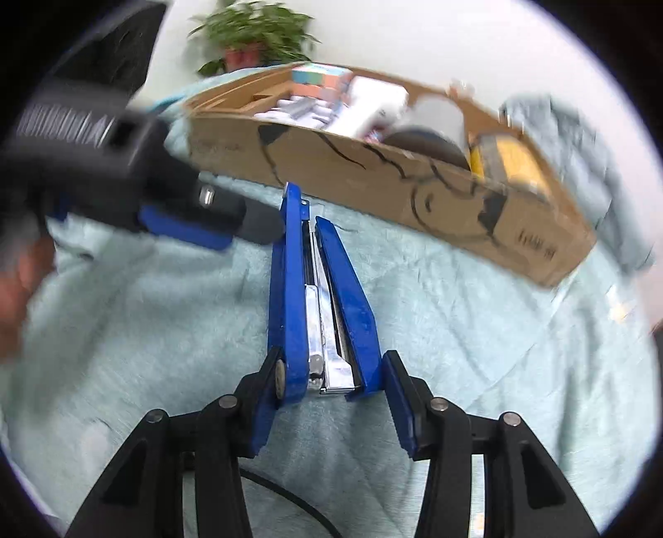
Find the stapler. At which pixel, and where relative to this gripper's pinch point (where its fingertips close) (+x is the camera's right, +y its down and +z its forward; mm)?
[289,289], offset (-20, -34, -7)

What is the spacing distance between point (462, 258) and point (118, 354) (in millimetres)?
265

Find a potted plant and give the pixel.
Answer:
(252, 37)

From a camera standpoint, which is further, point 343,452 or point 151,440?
point 343,452

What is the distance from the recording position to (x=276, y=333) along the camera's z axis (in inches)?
4.93

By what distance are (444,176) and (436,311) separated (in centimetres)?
9.1

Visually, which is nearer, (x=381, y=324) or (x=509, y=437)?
(x=509, y=437)

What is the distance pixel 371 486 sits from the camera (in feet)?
0.33

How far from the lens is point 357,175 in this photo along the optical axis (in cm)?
16.7

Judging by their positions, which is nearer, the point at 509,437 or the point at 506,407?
the point at 509,437

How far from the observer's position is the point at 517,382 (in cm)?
13.5

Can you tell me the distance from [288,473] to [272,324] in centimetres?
8.1

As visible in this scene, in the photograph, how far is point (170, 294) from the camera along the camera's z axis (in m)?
0.15

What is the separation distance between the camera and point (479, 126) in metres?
0.34

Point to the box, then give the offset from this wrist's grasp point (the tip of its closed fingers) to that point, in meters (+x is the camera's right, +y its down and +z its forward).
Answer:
(373, 174), offset (0.029, -0.112, 0.033)

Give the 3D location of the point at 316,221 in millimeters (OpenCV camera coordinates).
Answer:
(-9, -43, 171)

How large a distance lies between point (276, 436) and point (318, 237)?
0.401ft

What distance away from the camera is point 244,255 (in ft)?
0.57

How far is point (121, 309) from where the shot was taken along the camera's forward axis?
143 mm

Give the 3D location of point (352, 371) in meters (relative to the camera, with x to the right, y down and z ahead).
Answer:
(0.011, 0.040, 0.113)
